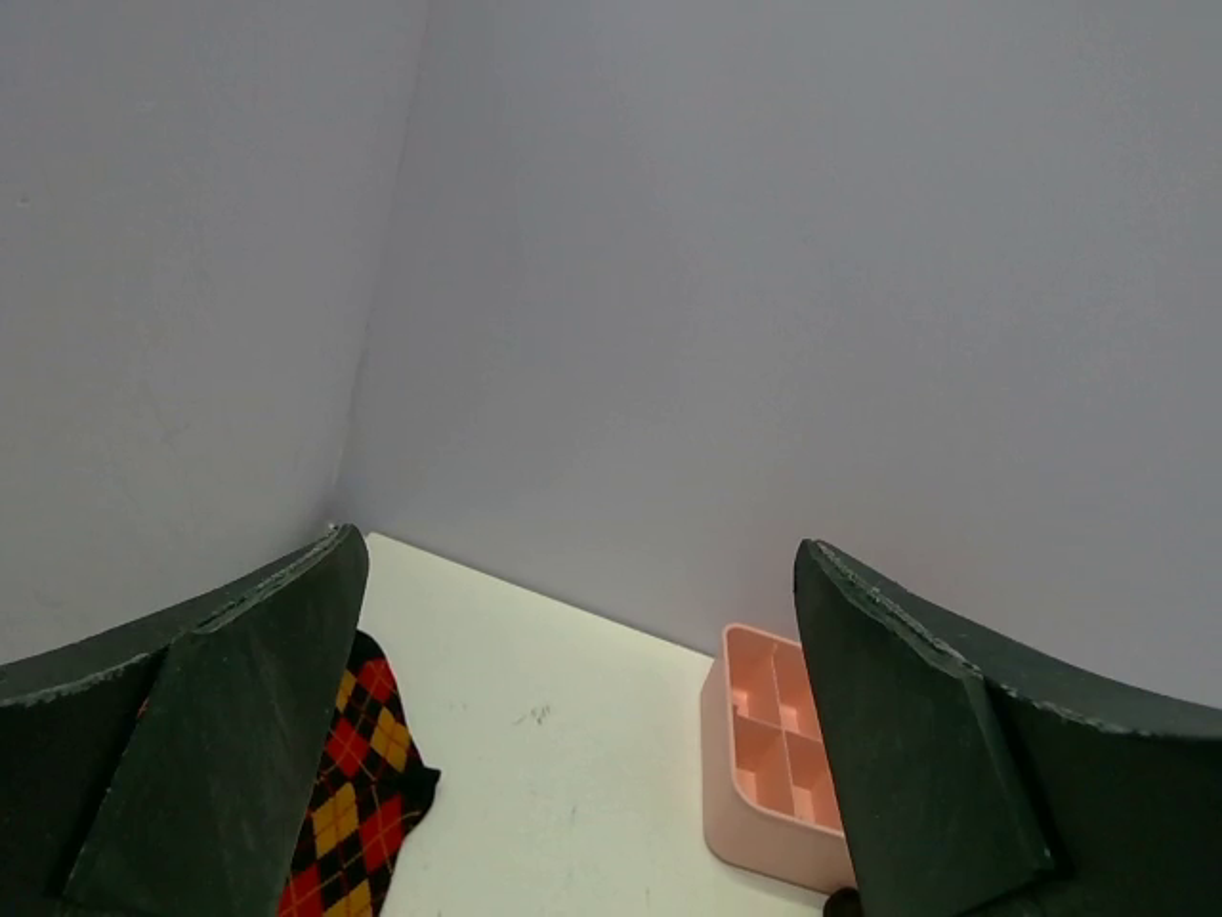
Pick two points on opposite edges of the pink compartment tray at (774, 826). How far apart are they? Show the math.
Actual size ≈ 23.9 cm
Edge pixels: (728, 628), (785, 879)
Apparent size = √((785 - 728)² + (879 - 628)²) = 257 px
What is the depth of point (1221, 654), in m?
0.769
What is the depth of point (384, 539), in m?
0.848
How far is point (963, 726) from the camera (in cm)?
7.9
